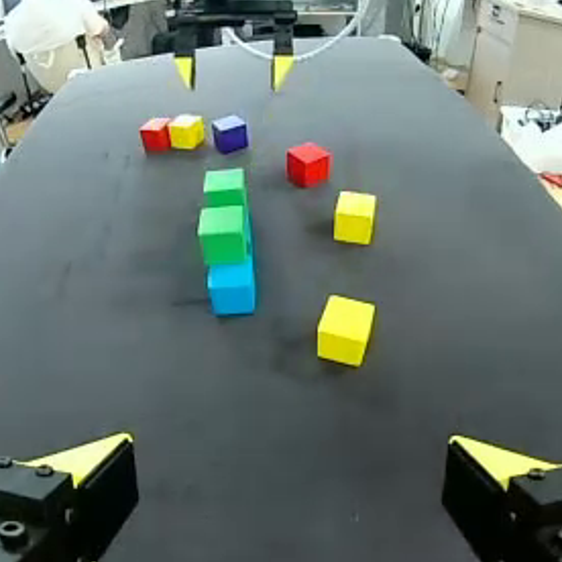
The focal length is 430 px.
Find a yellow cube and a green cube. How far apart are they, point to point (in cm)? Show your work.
Yellow cube: pixel (347, 318), depth ~ 27.0 cm
Green cube: pixel (220, 231), depth ~ 28.5 cm
Difference in the image plane ~ 10.1 cm
Depth difference = 28.5 - 27.0 = 1.5 cm
Distance = sqrt(difference in the image plane**2 + depth difference**2) = sqrt(10.1**2 + 1.5**2) = 10.2 cm
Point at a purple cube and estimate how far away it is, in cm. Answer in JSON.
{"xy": [231, 129], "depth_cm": 44.8}
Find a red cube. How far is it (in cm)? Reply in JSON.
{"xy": [306, 159], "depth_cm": 39.7}
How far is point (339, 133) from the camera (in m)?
0.49
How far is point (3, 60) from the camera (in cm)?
217.7
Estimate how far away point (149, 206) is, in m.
0.41
